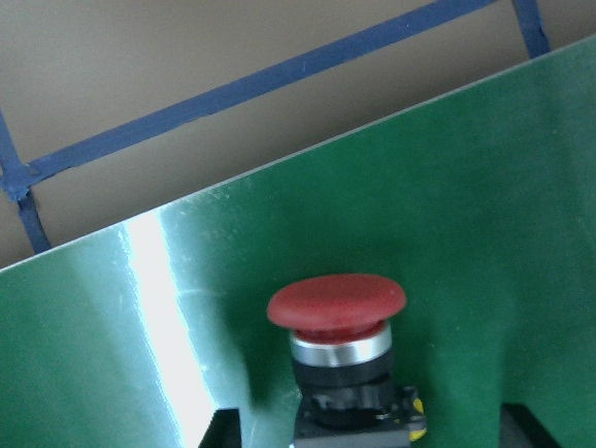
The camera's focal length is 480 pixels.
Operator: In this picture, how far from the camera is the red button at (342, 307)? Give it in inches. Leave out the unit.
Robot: 5.4
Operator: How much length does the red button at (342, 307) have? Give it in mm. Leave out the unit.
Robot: 42
